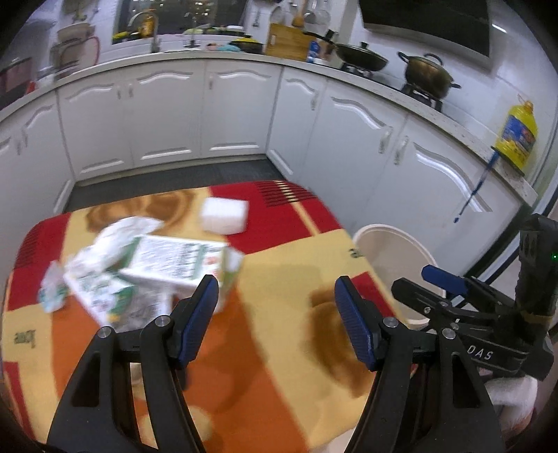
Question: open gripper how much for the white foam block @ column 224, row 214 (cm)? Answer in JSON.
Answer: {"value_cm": 6.2}

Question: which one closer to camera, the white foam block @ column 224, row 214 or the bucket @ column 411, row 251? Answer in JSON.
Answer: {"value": "white foam block"}

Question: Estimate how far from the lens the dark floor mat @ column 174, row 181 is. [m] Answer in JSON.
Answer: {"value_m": 1.173}

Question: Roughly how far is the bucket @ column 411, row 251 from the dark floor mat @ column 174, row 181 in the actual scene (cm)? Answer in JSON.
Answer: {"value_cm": 123.8}

